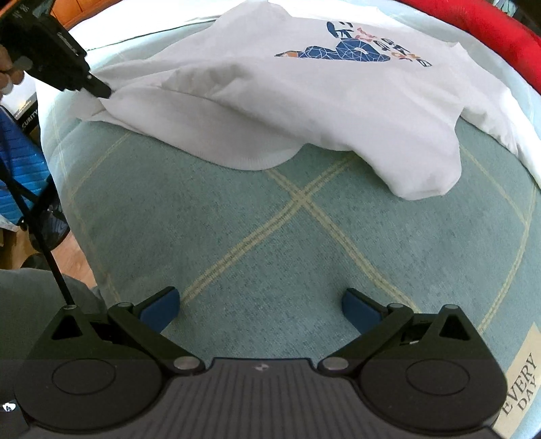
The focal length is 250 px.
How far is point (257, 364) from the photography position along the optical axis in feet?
0.187

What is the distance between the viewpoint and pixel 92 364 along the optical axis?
0.047 m

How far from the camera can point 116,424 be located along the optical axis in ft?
0.103

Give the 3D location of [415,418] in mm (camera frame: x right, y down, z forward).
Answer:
(31, 37, 32)

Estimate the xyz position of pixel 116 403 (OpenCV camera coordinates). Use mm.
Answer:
(-30, 36, 37)

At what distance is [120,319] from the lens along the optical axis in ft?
0.248

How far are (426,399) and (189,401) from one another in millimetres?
51

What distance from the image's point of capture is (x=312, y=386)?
1.90 inches

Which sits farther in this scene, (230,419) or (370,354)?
(370,354)

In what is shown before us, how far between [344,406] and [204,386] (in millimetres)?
31

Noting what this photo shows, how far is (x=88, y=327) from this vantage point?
0.063 metres

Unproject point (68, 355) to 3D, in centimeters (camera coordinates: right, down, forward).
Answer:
(-5.3, 3.4, 4.7)

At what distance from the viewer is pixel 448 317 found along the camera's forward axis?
0.228 feet

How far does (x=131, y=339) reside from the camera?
6.7 cm

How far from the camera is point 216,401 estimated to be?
0.043 metres

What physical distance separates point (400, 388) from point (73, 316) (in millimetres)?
102

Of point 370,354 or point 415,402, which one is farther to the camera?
point 370,354

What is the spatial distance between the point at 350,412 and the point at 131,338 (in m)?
0.065
